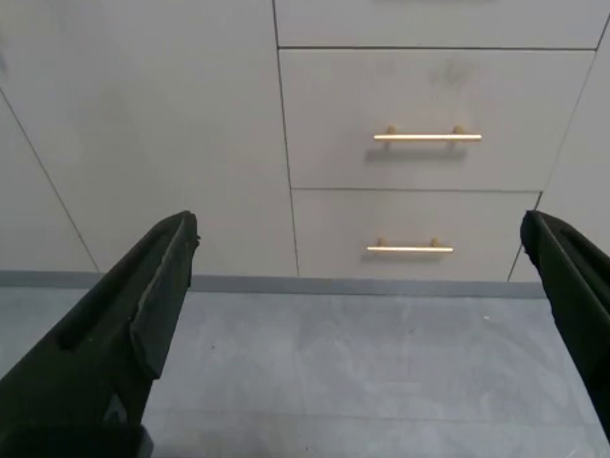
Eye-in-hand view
<question>What's the depth of the spot at [36, 208] in this frame, in meters? Roughly is fine.</question>
<answer>0.80</answer>
<question>i need the depth for the spot at [578, 180]
I need it in meters. Roughly is fine.</question>
<answer>0.66</answer>
<question>Based on this photo, what's the distance between the spot at [503, 114] and the spot at [430, 403], in meters? Roughly is fine.</question>
<answer>0.46</answer>
<question>need distance the spot at [306, 270] to the spot at [578, 180]
I need it in meters. Roughly is fine.</question>
<answer>0.50</answer>
<question>The spot at [126, 35] or the spot at [430, 403], which one's closer?</question>
<answer>spot at [126, 35]</answer>
